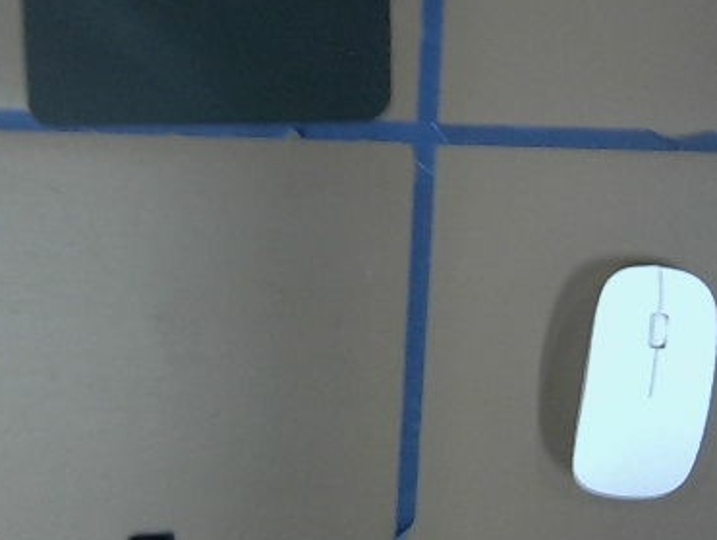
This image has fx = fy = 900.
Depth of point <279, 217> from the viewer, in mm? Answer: 417 millimetres
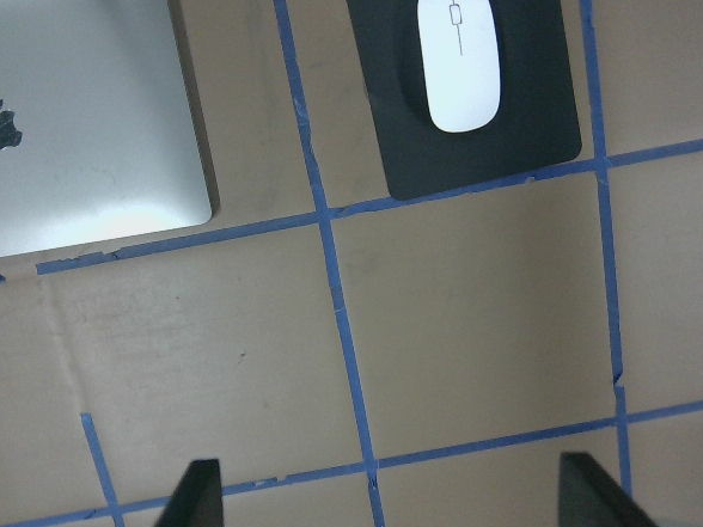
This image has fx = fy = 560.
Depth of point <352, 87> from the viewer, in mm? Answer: 451 millimetres
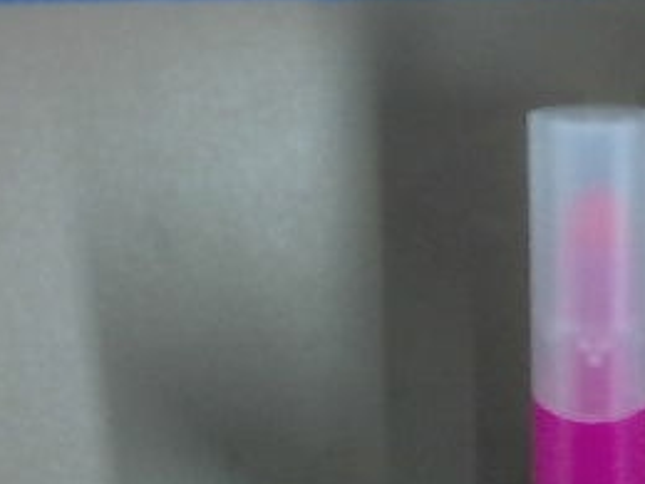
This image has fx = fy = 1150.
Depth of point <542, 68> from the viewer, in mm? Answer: 141 millimetres
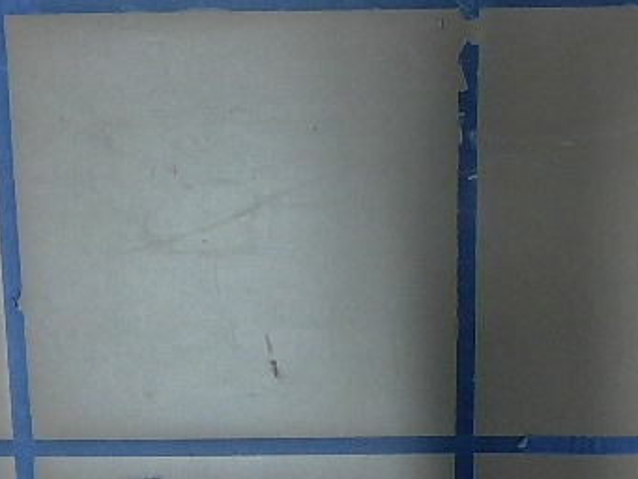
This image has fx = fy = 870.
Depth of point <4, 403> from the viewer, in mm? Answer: 488 millimetres
